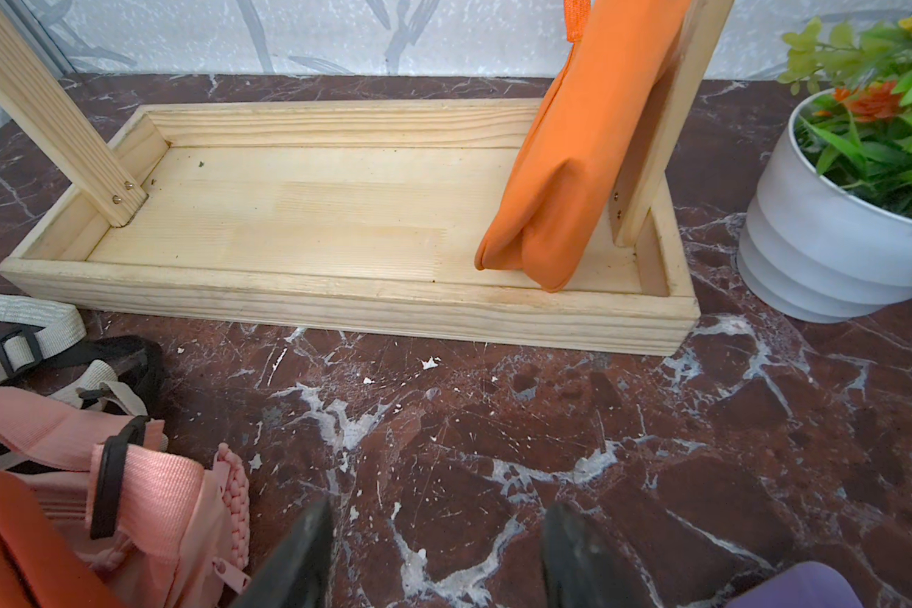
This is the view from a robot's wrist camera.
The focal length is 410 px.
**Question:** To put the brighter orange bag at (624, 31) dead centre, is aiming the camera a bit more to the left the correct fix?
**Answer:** No

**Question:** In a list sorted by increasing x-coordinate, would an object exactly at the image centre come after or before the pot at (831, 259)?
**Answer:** Before

